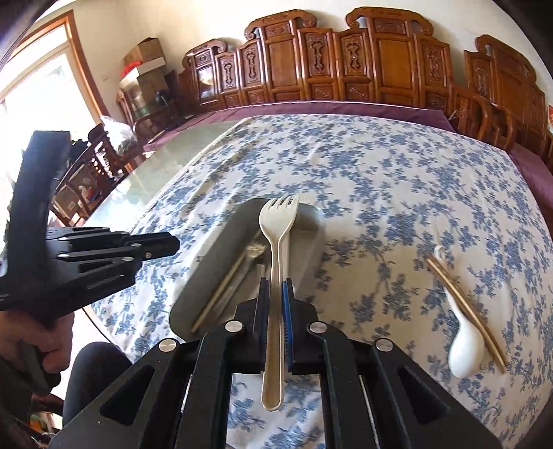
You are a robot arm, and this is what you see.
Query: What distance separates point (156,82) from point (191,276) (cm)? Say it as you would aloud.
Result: Two hundred six centimetres.
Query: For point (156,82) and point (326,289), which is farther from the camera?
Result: Point (156,82).
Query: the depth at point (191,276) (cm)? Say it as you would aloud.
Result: Twenty-three centimetres.
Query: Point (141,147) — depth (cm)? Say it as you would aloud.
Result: One hundred forty-three centimetres.
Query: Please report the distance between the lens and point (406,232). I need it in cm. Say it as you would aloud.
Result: Twenty-seven centimetres.
